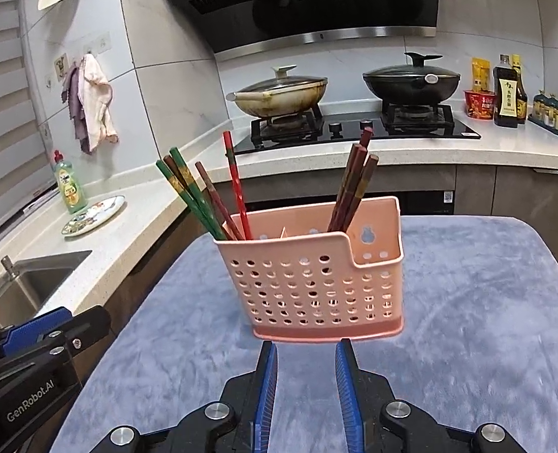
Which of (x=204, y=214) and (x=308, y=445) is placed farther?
(x=204, y=214)

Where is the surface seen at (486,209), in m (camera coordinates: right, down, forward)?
(0.579, -0.068, 0.752)

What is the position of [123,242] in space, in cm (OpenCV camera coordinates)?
(-31.3, 2.2, 57.8)

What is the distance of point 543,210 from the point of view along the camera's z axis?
2.272ft

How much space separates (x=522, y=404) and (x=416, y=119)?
36.26 inches

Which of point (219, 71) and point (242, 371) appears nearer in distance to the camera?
point (242, 371)

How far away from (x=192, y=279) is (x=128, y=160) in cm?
59.2

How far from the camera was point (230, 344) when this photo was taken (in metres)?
0.380

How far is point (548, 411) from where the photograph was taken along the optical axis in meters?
0.179

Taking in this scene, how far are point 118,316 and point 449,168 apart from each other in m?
0.836

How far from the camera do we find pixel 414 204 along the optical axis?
80.3cm

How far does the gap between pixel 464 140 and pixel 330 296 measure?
0.700m

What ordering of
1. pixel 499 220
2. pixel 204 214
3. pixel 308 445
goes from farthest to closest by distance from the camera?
pixel 499 220 → pixel 204 214 → pixel 308 445

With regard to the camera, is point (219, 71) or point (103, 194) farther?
point (219, 71)

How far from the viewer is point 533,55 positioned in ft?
2.907

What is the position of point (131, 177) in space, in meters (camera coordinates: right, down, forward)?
(-0.477, -0.170, 0.933)

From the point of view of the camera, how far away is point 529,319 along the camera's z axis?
0.283 meters

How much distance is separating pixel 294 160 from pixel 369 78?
1.310ft

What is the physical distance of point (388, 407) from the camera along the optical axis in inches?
2.79

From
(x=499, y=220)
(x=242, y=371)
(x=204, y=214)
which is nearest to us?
(x=204, y=214)

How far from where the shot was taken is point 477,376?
0.248 metres

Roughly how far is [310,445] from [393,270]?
187 mm

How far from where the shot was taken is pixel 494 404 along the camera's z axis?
0.700 ft
